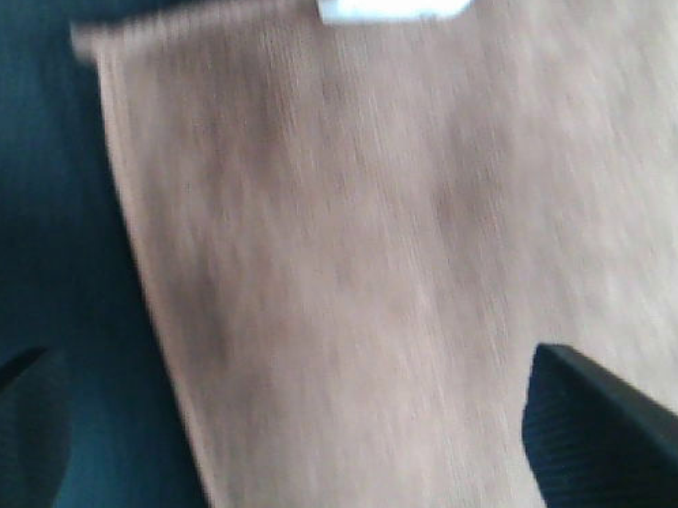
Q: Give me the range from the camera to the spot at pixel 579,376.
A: approximately 10.7 cm
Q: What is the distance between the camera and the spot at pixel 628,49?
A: approximately 16.3 cm
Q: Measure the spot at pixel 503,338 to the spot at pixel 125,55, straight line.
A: approximately 11.1 cm
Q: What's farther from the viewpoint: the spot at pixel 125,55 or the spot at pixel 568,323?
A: the spot at pixel 568,323
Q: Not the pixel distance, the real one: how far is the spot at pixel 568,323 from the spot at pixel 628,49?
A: approximately 6.8 cm
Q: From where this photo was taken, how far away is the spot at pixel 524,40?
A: approximately 15.7 cm
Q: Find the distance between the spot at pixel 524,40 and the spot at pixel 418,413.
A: approximately 9.3 cm
